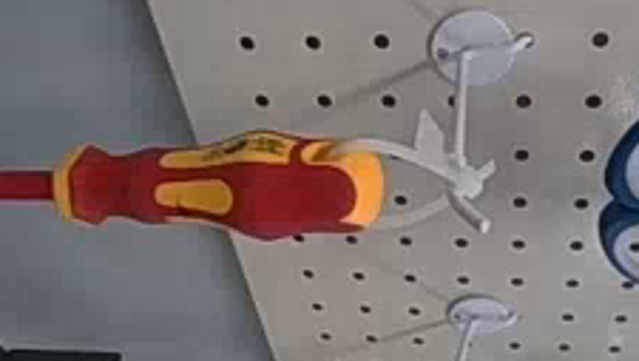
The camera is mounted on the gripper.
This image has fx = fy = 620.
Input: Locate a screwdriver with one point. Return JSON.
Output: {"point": [211, 183]}
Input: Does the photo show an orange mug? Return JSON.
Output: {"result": false}
